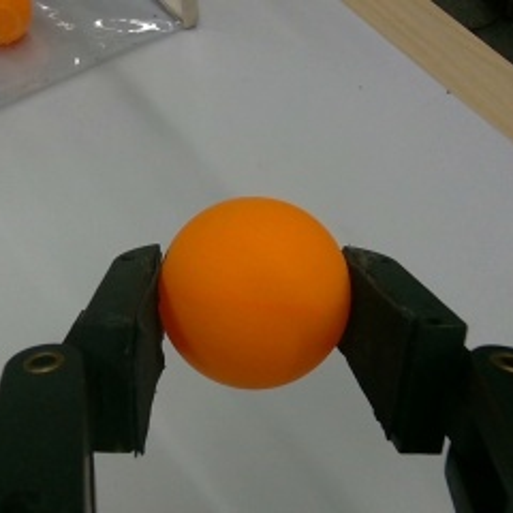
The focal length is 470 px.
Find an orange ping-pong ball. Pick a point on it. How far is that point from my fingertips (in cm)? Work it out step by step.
Where the fingertips would meet: at (249, 283), depth ≈ 11.2 cm
Orange ping-pong ball: at (253, 285), depth ≈ 7.5 cm
Ahead = object depth - fingertip depth = 7.5 - 11.2 = -3.7 cm
Right of the fingertips ≈ -0.2 cm
Down from the fingertips ≈ -0.2 cm
Distance = sqrt(ahead^2 + right^2 + down^2) = sqrt((-3.7)^2 + (-0.2)^2 + (-0.2)^2) = 3.7 cm
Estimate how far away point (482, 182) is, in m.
0.266
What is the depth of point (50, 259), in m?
0.214
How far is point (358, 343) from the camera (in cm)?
8.7
